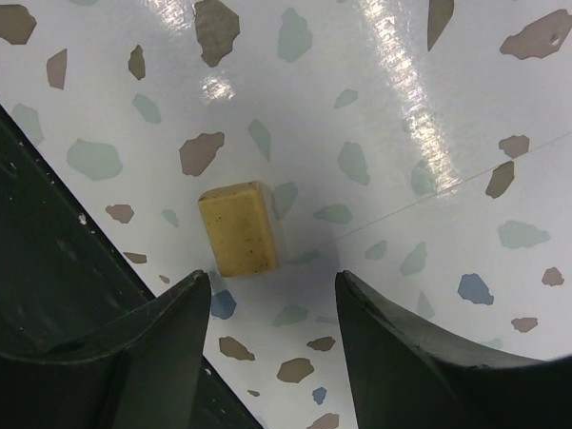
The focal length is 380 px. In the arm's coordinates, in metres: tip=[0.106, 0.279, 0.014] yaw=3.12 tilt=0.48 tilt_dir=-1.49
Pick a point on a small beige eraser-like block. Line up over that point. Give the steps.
Small beige eraser-like block: at (234, 213)
Going straight down, the gripper lands at: (272, 269)
Error right in the image ≈ -0.013 m
Error up in the image ≈ 0.029 m
Image right, in the arm's axes = (cos(yaw), sin(yaw)) = (cos(3.12), sin(3.12)) = (-1.000, 0.022)
Image up, in the arm's axes = (-sin(yaw), cos(yaw)) = (-0.022, -1.000)
Move = error right × image right + error up × image up = -0.013 × (-1.000, 0.022) + 0.029 × (-0.022, -1.000) = (0.012, -0.029) m
New position = tip + move = (0.106, 0.279) + (0.012, -0.029) = (0.118, 0.250) m
Length of the move = √(0.012² + (-0.029)²) = 0.031 m
Lined up to begin with (within 0.02 m)? 0.031 ≥ 0.02, so no
